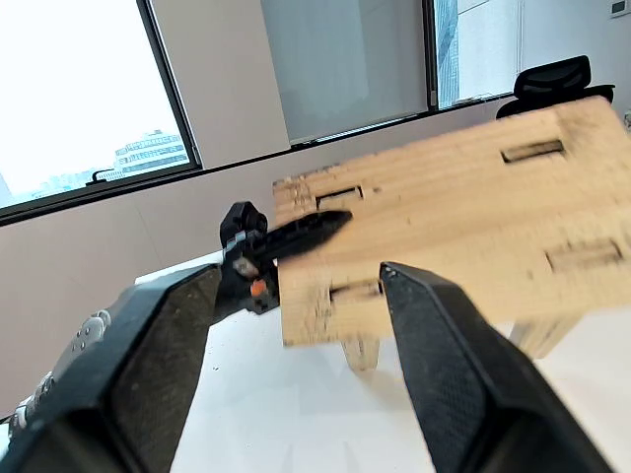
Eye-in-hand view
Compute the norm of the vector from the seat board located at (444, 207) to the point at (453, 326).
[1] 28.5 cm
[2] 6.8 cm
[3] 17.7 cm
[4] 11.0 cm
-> 3
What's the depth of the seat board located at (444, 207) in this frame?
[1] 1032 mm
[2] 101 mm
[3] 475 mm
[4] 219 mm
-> 4
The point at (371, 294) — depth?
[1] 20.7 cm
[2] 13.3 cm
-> 1
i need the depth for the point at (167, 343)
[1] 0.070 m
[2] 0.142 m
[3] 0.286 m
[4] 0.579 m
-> 1
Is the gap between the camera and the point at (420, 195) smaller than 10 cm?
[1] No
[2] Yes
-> 1
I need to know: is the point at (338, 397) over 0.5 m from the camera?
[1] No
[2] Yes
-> 1
